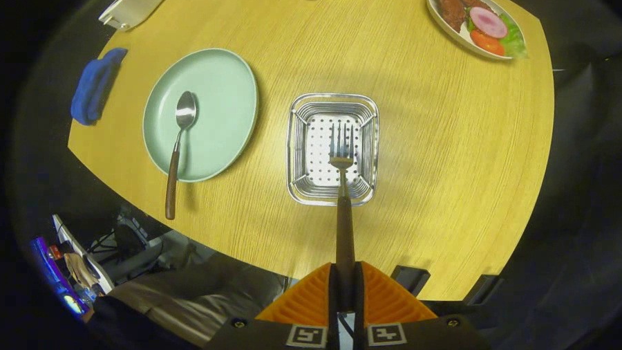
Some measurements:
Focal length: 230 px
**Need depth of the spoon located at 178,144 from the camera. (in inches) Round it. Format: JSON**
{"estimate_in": 11}

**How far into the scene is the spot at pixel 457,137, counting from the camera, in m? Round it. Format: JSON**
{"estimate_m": 0.26}

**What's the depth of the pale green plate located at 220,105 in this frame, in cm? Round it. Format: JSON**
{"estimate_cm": 29}

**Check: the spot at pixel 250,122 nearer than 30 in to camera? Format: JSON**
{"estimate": true}

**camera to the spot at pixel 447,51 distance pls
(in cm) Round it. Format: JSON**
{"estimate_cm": 25}

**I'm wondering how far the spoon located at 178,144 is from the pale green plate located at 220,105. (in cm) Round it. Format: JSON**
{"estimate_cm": 9}

